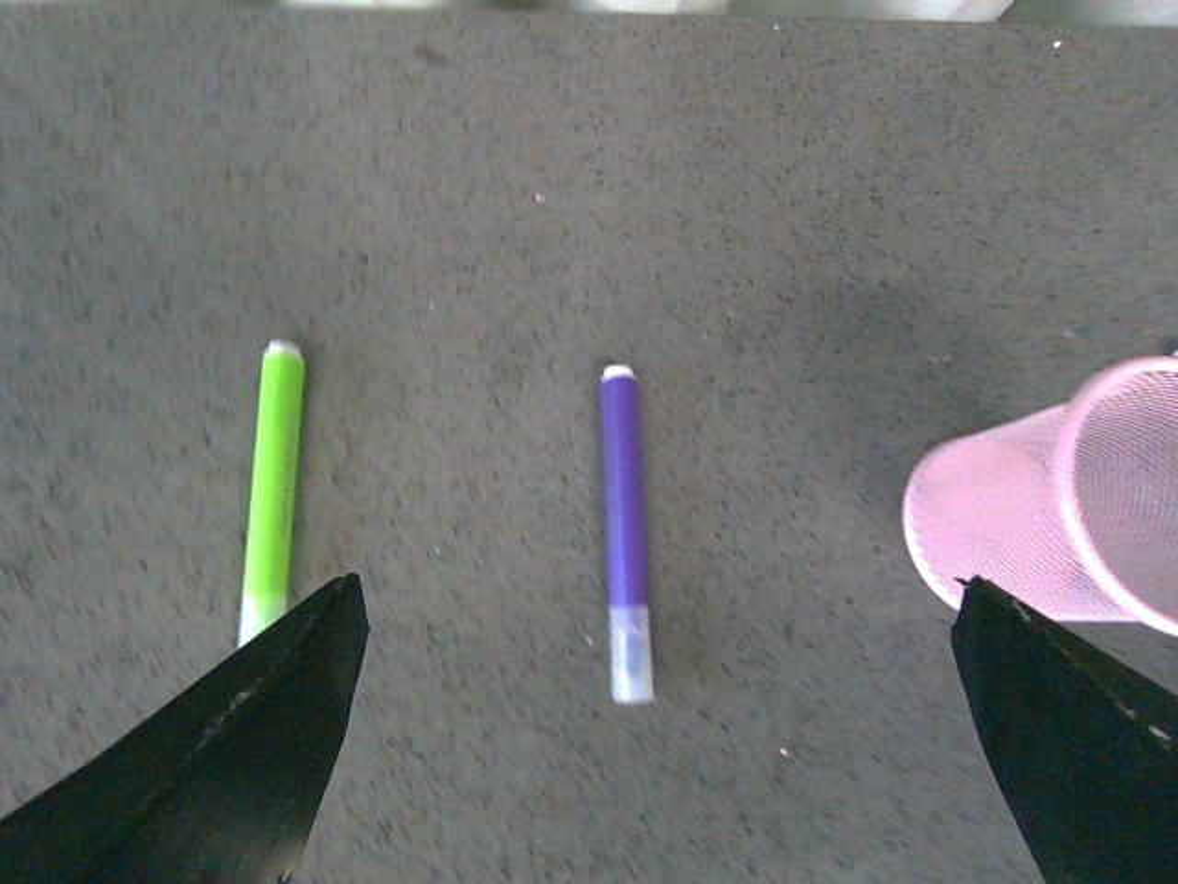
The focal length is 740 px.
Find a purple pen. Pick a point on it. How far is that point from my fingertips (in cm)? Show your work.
Where the fingertips would meet: at (652, 608), depth ≈ 10.2 cm
Purple pen: at (626, 496), depth ≈ 29.0 cm
Forward = object depth - fingertip depth = 29.0 - 10.2 = 18.8 cm
Right of the fingertips ≈ 0.6 cm
Down from the fingertips ≈ -0.4 cm
Distance = sqrt(forward^2 + right^2 + down^2) = sqrt(18.8^2 + 0.6^2 + (-0.4)^2) = 18.8 cm
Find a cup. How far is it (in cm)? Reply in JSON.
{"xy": [1029, 514], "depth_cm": 24.0}
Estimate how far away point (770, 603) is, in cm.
29.6
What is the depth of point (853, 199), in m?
0.353
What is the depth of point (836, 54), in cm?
37.5
